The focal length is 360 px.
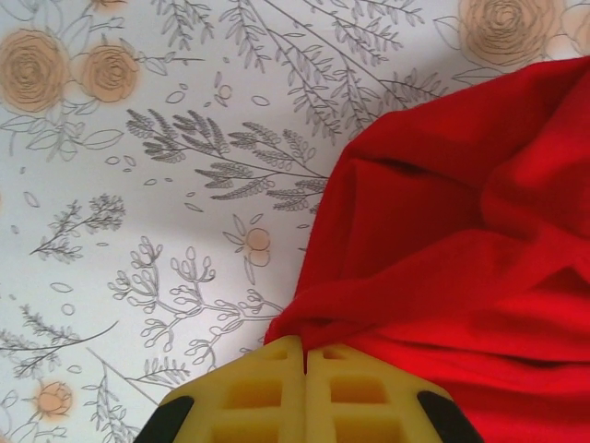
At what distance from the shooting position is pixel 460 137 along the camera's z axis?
0.379 feet

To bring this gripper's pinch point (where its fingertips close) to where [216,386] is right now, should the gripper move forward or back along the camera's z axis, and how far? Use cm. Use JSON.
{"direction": "back", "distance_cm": 2.7}

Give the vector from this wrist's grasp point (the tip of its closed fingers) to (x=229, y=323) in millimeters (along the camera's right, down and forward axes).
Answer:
(-34, 13, 73)

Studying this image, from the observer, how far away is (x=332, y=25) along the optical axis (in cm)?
15.3

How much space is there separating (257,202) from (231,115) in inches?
1.59

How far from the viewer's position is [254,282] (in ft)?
0.539

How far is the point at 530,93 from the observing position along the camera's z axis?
106mm

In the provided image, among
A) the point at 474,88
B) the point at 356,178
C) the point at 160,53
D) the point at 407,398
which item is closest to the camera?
the point at 407,398

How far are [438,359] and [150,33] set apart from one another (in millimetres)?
176

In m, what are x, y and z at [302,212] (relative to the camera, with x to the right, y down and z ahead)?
(0.002, -0.004, 0.160)

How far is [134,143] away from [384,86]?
11.6cm

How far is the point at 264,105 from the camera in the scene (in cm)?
15.9

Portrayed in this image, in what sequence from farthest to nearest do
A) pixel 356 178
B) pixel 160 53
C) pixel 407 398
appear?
pixel 160 53
pixel 356 178
pixel 407 398

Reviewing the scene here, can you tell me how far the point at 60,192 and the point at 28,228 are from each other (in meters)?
0.026

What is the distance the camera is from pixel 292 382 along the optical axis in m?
0.068

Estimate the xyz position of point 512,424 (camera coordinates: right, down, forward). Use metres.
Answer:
(0.069, 0.065, 0.114)

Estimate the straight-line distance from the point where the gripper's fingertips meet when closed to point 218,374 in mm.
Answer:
29

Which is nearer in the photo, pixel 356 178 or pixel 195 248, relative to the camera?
pixel 356 178

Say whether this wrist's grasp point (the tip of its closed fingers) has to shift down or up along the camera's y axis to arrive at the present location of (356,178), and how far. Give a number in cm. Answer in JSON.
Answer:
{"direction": "up", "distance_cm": 5.1}

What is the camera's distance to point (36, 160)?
0.173 meters

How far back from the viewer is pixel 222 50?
0.523 feet

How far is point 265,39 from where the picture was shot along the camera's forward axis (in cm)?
15.7

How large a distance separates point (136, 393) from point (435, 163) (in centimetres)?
17.2

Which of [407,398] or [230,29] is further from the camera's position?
[230,29]

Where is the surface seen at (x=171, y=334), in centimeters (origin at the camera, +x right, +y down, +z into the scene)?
(-6.1, 5.4, 17.1)

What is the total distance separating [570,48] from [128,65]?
189mm

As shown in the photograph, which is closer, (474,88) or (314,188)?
(474,88)
